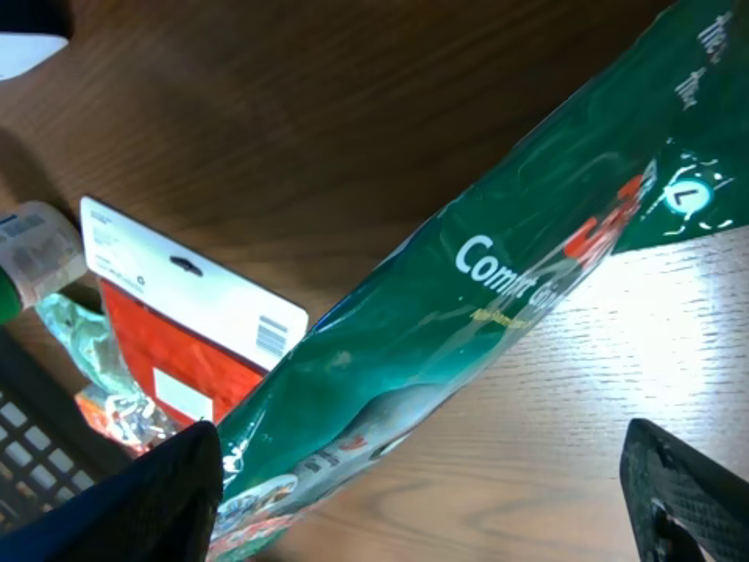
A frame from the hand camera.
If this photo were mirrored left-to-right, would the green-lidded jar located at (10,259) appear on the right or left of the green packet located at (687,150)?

right

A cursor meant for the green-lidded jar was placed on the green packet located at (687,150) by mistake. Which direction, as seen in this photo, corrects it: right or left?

left

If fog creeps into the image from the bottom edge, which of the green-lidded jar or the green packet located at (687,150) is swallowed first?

the green-lidded jar

